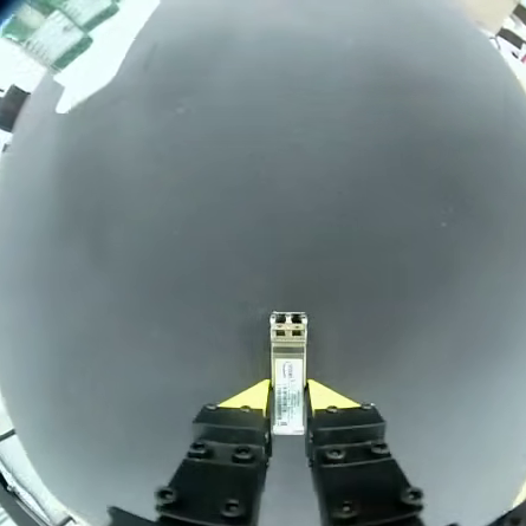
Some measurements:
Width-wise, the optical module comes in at 1.5 centimeters.
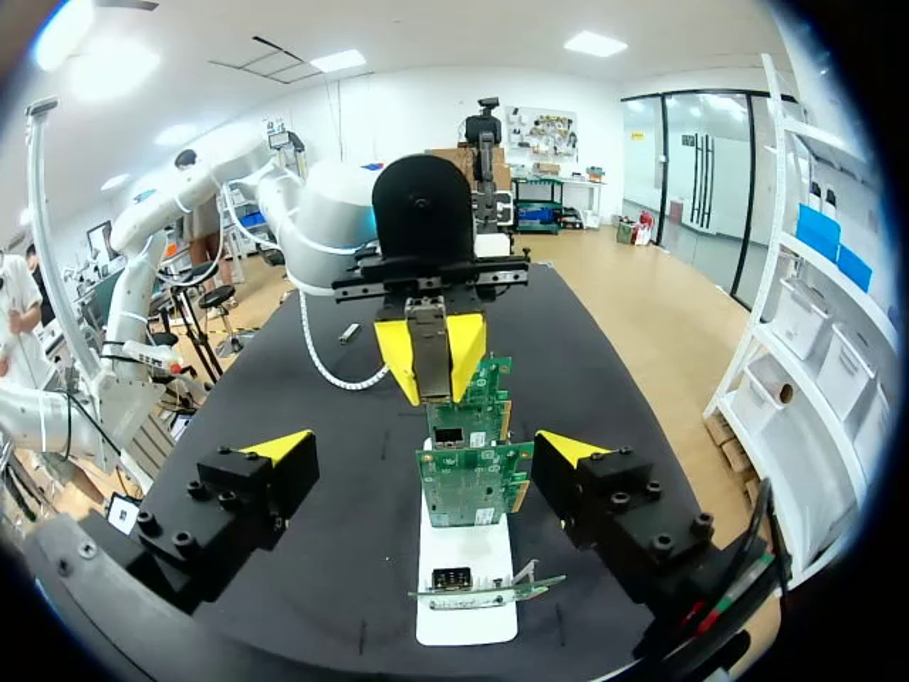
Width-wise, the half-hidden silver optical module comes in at 1.6 centimeters.
